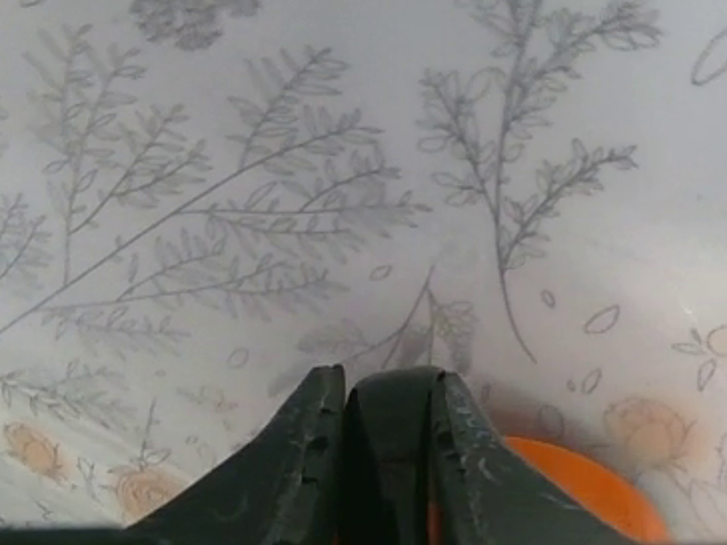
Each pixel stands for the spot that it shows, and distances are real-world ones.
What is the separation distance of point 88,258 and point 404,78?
9.1cm

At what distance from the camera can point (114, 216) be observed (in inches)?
7.40

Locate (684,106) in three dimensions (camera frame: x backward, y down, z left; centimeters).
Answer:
(-13.6, -2.7, -5.2)

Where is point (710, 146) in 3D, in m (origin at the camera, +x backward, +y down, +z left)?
(-0.139, -0.021, -0.057)

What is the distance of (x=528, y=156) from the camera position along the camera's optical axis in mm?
150

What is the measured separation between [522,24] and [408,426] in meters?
0.07

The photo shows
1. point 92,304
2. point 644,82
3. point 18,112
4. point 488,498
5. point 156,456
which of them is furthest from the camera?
point 156,456

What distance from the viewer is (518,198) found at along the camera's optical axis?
0.15 meters

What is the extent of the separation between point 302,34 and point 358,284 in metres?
0.05

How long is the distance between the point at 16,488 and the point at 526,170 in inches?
7.78

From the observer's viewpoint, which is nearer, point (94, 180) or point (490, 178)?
point (490, 178)

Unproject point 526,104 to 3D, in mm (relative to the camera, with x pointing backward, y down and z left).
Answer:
(-144, -28, -28)

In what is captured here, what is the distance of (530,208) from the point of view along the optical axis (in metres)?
0.16

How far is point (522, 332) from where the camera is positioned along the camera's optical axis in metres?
0.17

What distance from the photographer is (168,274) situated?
19.3 centimetres

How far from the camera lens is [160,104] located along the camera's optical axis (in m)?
0.17

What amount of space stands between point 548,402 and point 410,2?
0.09 m

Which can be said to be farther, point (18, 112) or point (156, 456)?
point (156, 456)

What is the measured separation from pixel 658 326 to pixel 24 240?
0.14 meters

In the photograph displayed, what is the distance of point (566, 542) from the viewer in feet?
0.24

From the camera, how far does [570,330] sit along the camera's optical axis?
0.17 metres

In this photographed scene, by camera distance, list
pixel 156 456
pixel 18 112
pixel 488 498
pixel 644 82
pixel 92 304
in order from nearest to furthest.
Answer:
pixel 488 498 → pixel 644 82 → pixel 18 112 → pixel 92 304 → pixel 156 456
